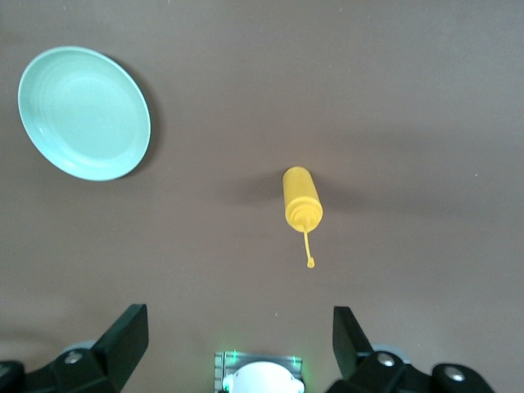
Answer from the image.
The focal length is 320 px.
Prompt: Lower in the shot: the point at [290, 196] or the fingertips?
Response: The fingertips

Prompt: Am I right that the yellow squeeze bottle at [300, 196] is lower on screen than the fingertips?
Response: No

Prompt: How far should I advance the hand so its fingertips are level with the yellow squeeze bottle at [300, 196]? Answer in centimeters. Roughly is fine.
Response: About 25 centimeters

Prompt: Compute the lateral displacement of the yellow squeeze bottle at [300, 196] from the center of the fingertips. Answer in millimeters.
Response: Right: 61 millimeters

